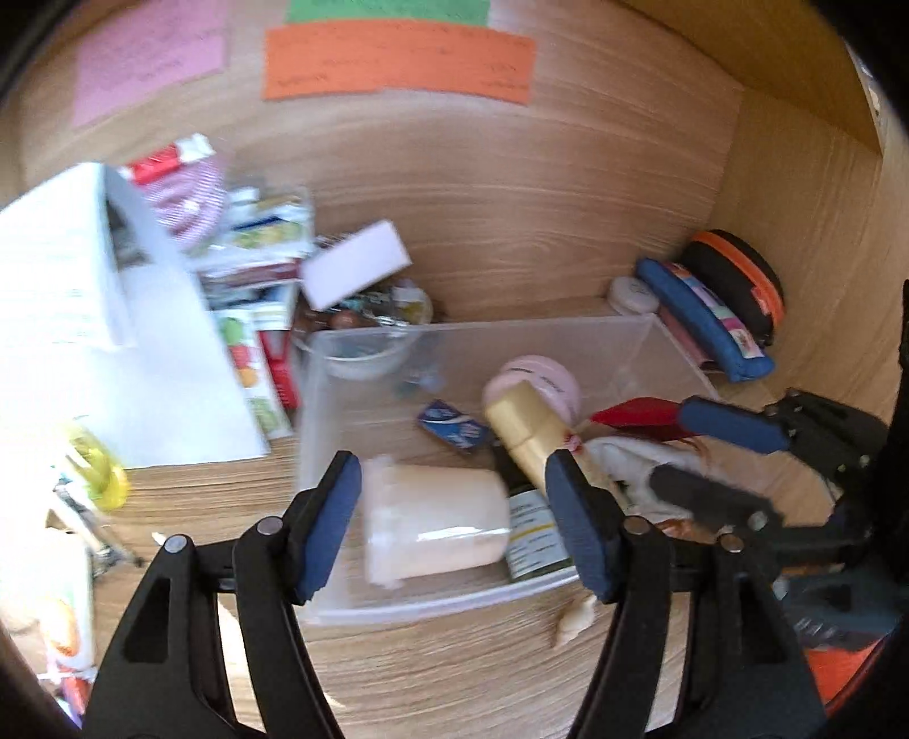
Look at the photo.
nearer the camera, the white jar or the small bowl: the white jar
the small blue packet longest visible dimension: 51 millimetres
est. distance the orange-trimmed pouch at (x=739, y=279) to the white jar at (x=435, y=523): 403 millimetres
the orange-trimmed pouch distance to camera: 290 millimetres
